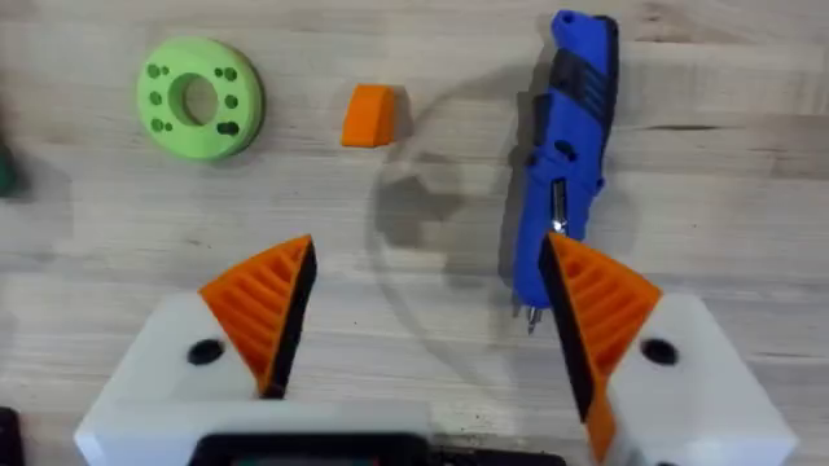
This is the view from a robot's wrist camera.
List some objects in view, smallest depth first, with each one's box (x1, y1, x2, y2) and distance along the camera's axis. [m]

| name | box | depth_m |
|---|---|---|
| orange plastic block | [341, 84, 395, 148] | 0.283 |
| blue electric screwdriver | [513, 10, 619, 333] | 0.312 |
| green plastic ring | [136, 38, 263, 161] | 0.343 |
| dark green object | [0, 144, 17, 197] | 0.379 |

